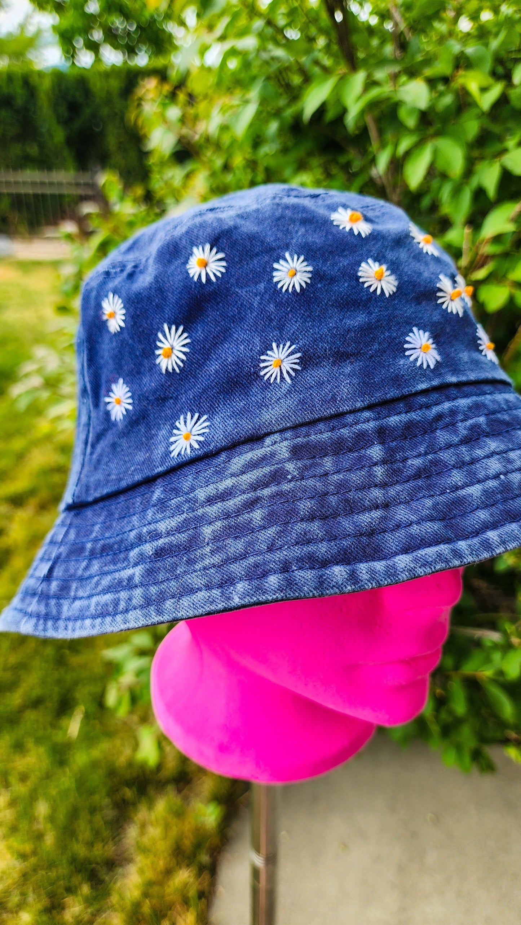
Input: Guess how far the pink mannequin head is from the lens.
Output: around 0.341 m
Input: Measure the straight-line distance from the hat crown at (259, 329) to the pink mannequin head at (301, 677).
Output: around 0.165 m
